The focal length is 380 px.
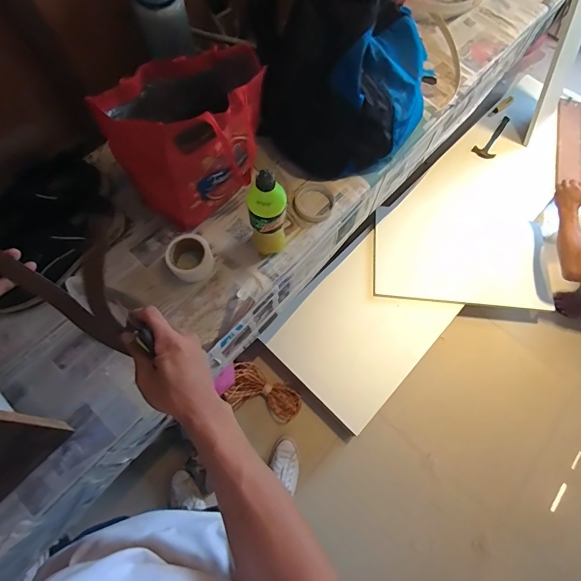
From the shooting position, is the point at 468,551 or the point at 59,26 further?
the point at 468,551

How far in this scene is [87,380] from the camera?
685mm

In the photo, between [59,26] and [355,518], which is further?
[355,518]

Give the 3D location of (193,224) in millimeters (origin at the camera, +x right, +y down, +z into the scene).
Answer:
(-195, -137, 779)

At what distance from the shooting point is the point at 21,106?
0.760m

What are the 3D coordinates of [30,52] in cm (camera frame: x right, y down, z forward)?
(-46.7, -43.2, 69.6)

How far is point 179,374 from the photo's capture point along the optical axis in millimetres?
445

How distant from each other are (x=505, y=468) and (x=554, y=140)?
1512 mm

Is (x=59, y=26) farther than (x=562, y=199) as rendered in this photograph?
No

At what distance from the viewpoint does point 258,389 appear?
1.407 meters

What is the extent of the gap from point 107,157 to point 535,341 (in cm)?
163.3

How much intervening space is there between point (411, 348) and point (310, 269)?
64.6 centimetres

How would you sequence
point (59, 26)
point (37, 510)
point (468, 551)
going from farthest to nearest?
point (468, 551) → point (59, 26) → point (37, 510)

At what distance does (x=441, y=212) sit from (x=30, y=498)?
5.417 feet

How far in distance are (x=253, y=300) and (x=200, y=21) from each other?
26.12 inches

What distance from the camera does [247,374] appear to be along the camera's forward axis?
137.4 cm

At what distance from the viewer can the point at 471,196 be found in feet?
5.444

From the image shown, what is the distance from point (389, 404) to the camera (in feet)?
4.603

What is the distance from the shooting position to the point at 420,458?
1.380 m

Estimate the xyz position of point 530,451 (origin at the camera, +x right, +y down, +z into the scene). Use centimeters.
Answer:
(84.7, 56.6, 130.3)

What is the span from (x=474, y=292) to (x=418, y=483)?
2.471ft

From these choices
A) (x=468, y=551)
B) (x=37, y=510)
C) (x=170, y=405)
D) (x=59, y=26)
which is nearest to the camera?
(x=170, y=405)

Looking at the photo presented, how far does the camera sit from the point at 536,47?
2.131m
